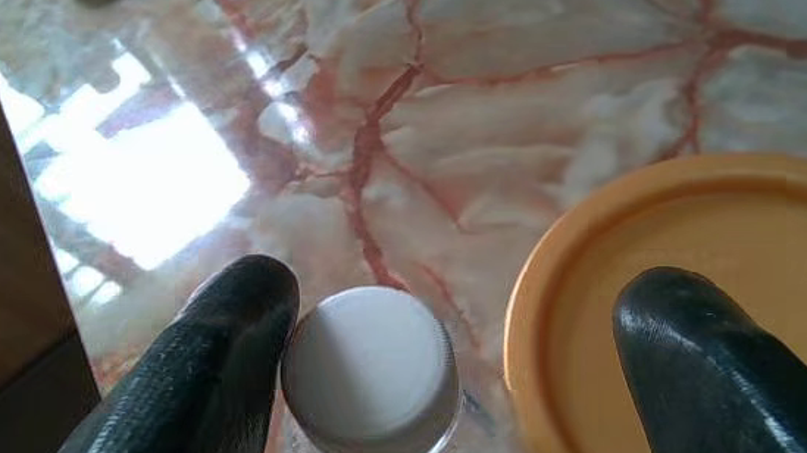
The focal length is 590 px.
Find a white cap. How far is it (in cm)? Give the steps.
Position in the image: (369, 364)
Endpoints: (317, 307), (428, 448)
Size in pixels = √((428 − 317)² + (448 − 307)²) = 179 px
Real size ≈ 3.1 cm
Distance from the camera = focal length × real size / size in pixels = 590 × 3.1 / 179 = 10.2 cm
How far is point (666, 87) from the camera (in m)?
0.276
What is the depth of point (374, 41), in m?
0.348
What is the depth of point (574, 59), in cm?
30.0
